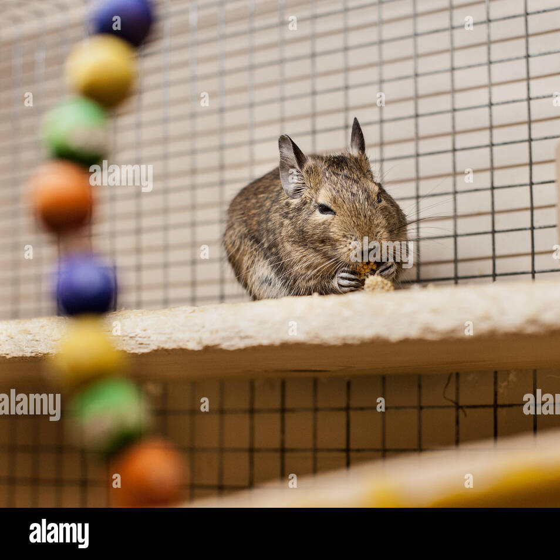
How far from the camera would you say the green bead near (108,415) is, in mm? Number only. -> 295
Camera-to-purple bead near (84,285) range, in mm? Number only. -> 326
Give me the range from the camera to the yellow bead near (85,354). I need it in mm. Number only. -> 308
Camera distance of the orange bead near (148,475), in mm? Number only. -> 292
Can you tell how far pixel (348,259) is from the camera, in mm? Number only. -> 468
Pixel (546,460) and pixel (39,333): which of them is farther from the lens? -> pixel (39,333)
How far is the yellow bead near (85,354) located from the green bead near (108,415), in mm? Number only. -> 25
